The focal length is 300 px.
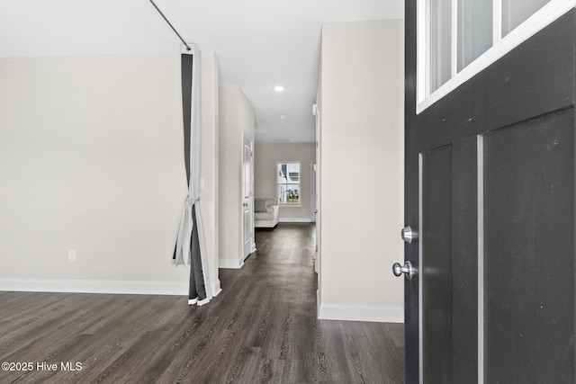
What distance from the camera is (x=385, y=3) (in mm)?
2352

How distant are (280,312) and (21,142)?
3.32 meters

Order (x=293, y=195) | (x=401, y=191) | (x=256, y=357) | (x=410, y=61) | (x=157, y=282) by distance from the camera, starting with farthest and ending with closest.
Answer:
1. (x=293, y=195)
2. (x=157, y=282)
3. (x=401, y=191)
4. (x=256, y=357)
5. (x=410, y=61)

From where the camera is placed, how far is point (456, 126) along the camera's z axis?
0.64 metres

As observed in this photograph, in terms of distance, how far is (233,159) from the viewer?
4.29 metres

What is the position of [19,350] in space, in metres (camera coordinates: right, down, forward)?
(-1.84, 1.08, 2.07)

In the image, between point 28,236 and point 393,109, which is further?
point 28,236

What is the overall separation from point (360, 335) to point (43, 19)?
12.2 feet

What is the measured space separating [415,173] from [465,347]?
1.57ft

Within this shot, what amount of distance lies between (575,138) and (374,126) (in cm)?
234

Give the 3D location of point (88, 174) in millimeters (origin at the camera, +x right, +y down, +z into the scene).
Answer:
(-2154, -185, 3266)

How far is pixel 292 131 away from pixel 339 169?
209 inches

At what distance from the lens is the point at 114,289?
321 centimetres

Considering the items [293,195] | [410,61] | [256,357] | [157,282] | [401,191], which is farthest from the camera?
[293,195]

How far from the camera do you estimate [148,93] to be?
321cm

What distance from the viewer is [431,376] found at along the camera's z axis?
79cm

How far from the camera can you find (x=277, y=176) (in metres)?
9.85

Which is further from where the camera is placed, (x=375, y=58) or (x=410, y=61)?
(x=375, y=58)

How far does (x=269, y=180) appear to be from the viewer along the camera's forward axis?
9867 millimetres

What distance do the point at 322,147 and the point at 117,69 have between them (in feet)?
7.84

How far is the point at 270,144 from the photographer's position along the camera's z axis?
984 centimetres

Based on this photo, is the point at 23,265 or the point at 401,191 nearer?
the point at 401,191

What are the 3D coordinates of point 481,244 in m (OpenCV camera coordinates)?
(0.36, 0.10, 0.56)
